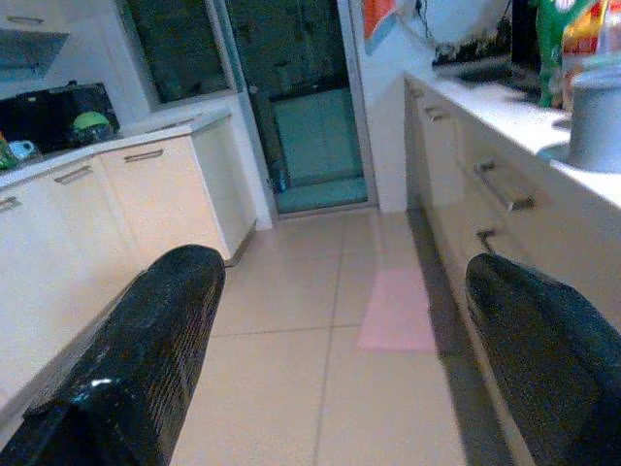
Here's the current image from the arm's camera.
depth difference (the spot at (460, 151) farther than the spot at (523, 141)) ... 347 mm
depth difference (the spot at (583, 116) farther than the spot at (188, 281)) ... 270 mm
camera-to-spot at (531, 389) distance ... 75 mm
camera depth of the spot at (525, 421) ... 78 mm
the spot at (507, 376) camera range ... 84 mm
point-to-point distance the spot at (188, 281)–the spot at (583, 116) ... 394 mm
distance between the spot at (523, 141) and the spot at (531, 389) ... 494 mm
